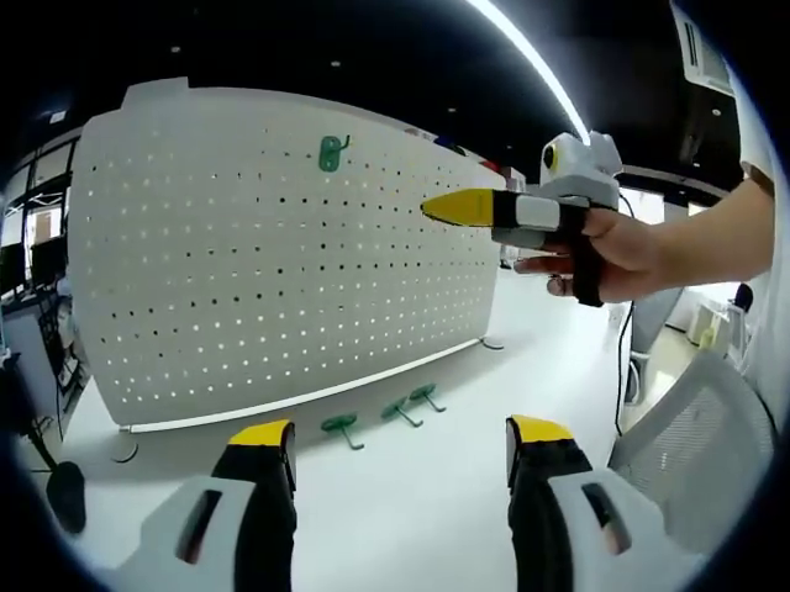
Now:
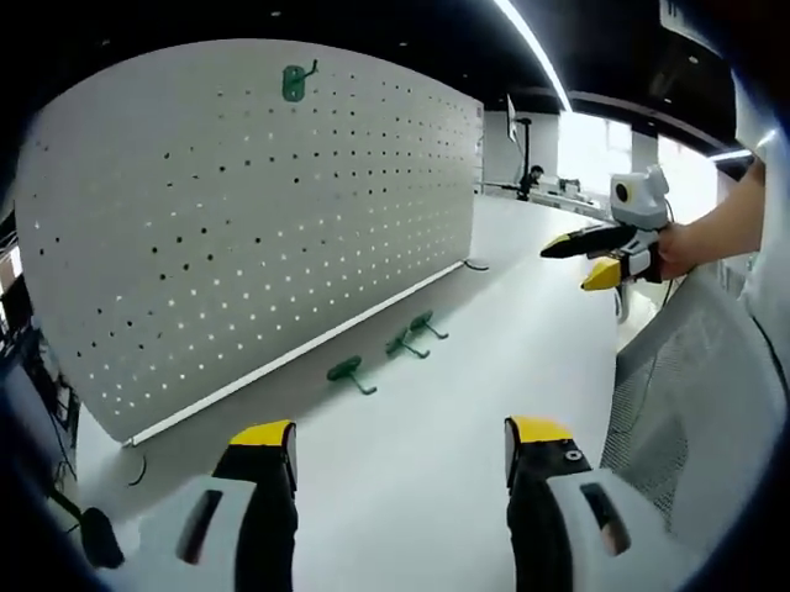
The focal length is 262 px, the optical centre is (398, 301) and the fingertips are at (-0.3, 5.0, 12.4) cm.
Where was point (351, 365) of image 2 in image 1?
[346, 420]
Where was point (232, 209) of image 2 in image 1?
[260, 260]
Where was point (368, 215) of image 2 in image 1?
[387, 286]
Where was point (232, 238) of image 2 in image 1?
[257, 286]
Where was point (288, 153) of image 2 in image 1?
[318, 220]
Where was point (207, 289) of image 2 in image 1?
[228, 325]
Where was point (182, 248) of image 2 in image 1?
[210, 284]
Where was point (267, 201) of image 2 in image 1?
[293, 260]
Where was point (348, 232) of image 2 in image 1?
[365, 300]
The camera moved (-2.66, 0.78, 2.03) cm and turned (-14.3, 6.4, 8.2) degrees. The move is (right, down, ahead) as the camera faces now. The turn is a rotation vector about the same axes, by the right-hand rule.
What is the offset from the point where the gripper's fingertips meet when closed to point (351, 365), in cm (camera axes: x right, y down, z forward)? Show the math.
Same point in image 1: (346, 420)
Lens distortion: too large to triangulate
Depth ~ 28.3 cm
Right of the camera ~ -5.2 cm
Down from the camera ~ 7.1 cm
Offset = (right, down, depth) - fingertips = (-5.2, 7.1, 28.3) - (-0.3, 5.0, 12.4) = (-4.9, 2.1, 15.9) cm
Between the fingers? no
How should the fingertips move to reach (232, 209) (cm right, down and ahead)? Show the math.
Same point in image 1: (260, 260)
Lens distortion: too large to triangulate
Depth ~ 19.5 cm
Right of the camera ~ -15.3 cm
Down from the camera ~ -8.5 cm
Offset = (right, down, depth) - fingertips = (-15.3, -8.5, 19.5) - (-0.3, 5.0, 12.4) = (-15.0, -13.5, 7.1) cm
Between the fingers? no
